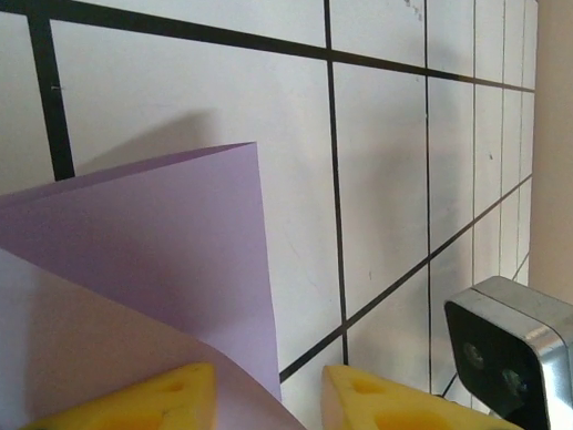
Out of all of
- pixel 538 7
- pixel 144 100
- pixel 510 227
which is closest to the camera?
pixel 144 100

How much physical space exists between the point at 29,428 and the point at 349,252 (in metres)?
0.127

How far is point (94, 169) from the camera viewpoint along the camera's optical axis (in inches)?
3.26

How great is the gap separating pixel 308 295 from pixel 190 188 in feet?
0.219

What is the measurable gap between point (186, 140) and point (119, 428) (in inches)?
2.44

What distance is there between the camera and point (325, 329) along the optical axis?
0.159 m

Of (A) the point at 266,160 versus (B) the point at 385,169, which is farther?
(B) the point at 385,169

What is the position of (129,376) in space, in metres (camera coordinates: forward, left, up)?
(0.081, 0.030, -0.031)

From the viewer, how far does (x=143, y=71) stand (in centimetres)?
9.1

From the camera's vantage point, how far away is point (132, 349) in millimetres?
82

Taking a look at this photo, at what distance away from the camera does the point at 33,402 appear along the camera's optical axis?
0.069 meters

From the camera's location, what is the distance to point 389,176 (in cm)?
20.0

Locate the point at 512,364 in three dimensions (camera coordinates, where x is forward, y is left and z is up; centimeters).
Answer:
(14.3, -7.2, -4.8)

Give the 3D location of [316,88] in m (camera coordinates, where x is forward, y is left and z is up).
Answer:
(0.147, -0.010, 0.042)

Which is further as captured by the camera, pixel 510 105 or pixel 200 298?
pixel 510 105

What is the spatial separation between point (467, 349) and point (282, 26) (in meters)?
0.129

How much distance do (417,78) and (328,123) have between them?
0.092 metres

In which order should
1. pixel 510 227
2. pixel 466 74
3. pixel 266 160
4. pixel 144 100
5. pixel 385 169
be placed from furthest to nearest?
pixel 510 227 > pixel 466 74 > pixel 385 169 > pixel 266 160 > pixel 144 100

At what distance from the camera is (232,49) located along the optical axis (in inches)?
4.44

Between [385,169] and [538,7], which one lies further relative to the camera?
[538,7]

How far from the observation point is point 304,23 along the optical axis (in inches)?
5.49

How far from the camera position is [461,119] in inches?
11.47

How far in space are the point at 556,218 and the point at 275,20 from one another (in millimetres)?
599
